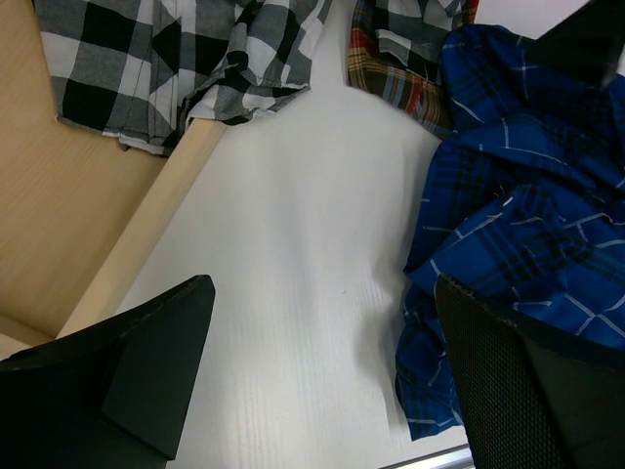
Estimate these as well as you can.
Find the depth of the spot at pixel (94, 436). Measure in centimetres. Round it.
8
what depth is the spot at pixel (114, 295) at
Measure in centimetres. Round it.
29
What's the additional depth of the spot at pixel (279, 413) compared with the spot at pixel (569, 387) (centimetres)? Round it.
27
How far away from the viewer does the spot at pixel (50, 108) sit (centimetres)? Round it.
33
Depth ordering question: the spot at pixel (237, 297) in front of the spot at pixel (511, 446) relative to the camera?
No
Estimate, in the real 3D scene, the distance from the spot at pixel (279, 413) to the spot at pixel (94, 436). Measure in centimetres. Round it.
29
